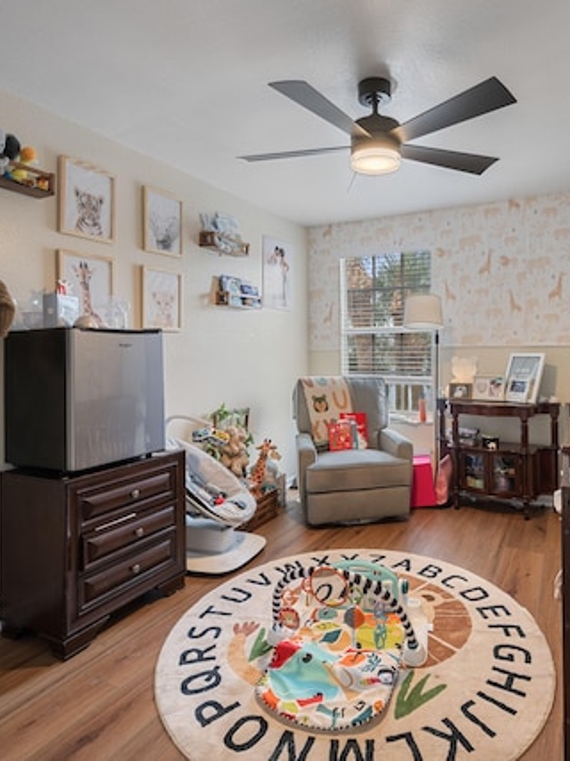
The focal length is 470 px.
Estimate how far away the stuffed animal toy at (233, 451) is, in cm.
339.9
